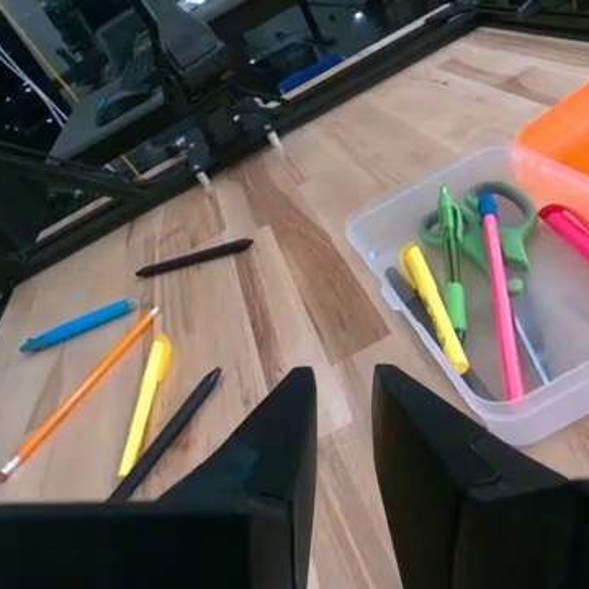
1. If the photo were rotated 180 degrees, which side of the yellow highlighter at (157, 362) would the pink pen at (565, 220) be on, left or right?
Left.
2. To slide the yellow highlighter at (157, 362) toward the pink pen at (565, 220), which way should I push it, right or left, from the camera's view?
Right.
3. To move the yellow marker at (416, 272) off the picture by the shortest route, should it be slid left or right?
Right.
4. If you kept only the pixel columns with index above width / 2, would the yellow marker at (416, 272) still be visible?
Yes.
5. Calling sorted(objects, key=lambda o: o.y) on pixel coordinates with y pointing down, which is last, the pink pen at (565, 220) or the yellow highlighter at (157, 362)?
The yellow highlighter.
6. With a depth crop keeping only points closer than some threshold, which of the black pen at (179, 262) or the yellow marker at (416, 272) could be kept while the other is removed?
The yellow marker.
